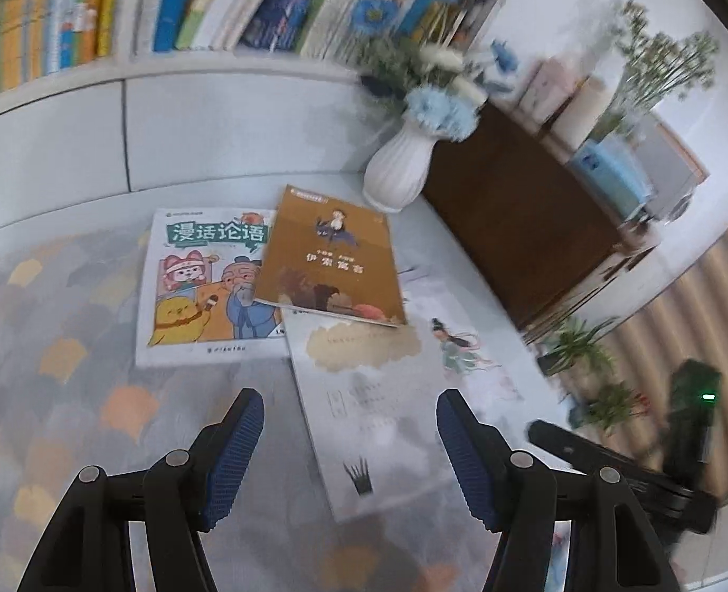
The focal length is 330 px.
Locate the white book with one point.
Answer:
[377,406]

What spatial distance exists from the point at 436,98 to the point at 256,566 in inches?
20.86

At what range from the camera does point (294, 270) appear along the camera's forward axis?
351 mm

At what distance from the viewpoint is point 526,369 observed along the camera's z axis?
433 millimetres

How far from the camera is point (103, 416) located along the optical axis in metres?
0.194

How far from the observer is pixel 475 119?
375 mm

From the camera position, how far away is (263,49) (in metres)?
0.326

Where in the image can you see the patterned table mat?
[61, 359]

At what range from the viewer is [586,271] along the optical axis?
376 mm

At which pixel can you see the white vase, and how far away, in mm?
(397,174), 456 mm

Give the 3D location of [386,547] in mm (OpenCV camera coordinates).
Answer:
(23, 222, 223)

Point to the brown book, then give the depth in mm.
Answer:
(332,258), 385 mm

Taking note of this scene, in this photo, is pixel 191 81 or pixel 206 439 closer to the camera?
pixel 206 439

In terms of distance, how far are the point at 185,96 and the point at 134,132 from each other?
78 mm

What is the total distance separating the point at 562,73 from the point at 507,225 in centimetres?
36.9

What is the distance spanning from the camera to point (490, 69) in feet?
1.221

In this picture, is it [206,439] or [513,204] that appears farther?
[513,204]

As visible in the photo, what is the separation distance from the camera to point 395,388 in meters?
0.316

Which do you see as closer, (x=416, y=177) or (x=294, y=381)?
(x=294, y=381)

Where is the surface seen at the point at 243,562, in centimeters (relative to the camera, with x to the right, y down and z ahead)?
(-9.2, 20.9, 17.7)

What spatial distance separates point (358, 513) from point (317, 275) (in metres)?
0.247

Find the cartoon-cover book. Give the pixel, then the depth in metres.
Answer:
[196, 285], 0.299 metres
